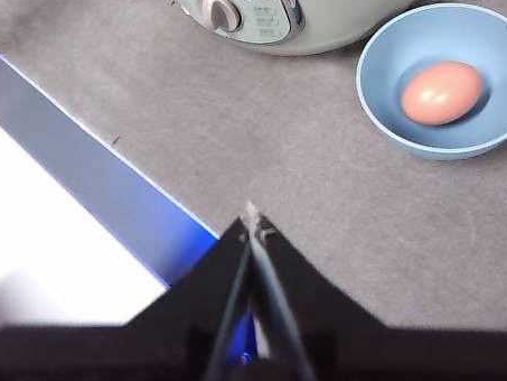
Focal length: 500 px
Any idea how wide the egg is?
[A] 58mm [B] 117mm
[A] 58mm
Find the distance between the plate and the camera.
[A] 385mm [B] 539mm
[A] 385mm
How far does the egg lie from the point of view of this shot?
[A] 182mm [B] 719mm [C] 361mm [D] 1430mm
[C] 361mm
